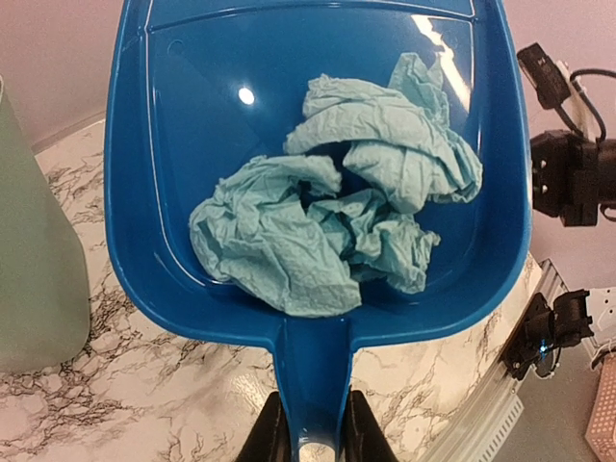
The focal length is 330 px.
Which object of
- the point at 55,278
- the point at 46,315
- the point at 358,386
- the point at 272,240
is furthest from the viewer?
the point at 358,386

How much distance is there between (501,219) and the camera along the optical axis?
0.080 m

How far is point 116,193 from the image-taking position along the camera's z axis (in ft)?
0.256

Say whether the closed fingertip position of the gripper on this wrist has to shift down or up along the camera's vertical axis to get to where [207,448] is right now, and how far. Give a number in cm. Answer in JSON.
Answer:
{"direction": "down", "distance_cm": 18.8}

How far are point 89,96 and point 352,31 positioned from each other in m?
0.525

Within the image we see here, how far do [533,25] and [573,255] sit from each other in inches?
19.60

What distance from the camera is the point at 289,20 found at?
8.7cm

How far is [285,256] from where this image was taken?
0.077 meters

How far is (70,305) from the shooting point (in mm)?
261

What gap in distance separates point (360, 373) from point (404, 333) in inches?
14.23

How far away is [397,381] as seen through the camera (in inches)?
15.96

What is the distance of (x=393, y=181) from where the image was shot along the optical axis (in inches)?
2.88

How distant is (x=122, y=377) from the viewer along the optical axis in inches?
12.19

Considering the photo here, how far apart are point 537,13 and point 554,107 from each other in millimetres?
436

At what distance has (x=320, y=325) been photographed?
3.12 inches

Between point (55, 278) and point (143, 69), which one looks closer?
point (143, 69)

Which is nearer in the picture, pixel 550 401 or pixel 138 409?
pixel 138 409

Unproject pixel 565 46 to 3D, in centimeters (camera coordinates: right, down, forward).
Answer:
(45.7, -34.7, 39.7)

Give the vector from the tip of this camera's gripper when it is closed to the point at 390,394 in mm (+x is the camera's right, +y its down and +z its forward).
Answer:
(102, 157, 302)

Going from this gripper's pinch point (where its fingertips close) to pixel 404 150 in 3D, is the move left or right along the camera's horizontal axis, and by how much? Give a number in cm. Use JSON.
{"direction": "right", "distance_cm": 2.1}

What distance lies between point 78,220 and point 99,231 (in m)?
0.039

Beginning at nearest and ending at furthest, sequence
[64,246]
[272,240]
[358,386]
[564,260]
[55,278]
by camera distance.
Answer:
[272,240], [55,278], [64,246], [358,386], [564,260]

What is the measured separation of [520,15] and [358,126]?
0.652 m

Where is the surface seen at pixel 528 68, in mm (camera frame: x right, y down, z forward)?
(169, -133, 194)

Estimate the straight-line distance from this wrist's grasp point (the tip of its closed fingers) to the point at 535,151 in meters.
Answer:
0.242

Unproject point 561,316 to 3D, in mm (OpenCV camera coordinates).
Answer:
(406, 129, 416)

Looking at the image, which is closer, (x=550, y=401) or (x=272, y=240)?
(x=272, y=240)
